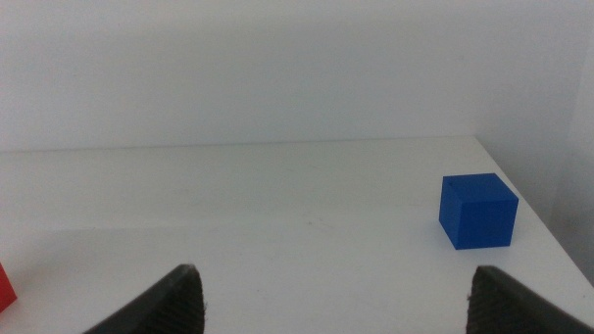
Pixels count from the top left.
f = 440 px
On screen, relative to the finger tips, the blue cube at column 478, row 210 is higher.
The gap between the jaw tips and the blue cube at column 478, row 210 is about 294 mm.
